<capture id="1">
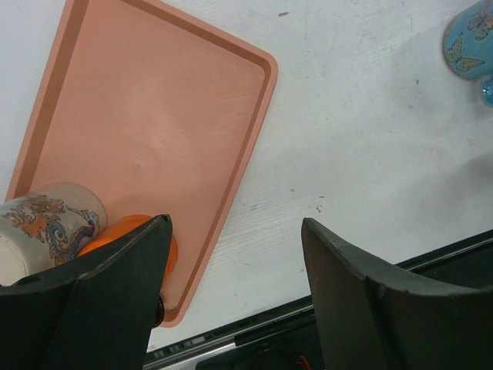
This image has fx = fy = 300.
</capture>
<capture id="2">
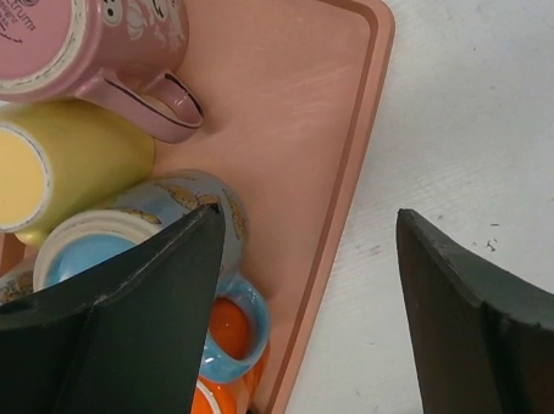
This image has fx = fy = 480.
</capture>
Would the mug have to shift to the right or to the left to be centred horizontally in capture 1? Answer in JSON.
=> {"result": "right"}
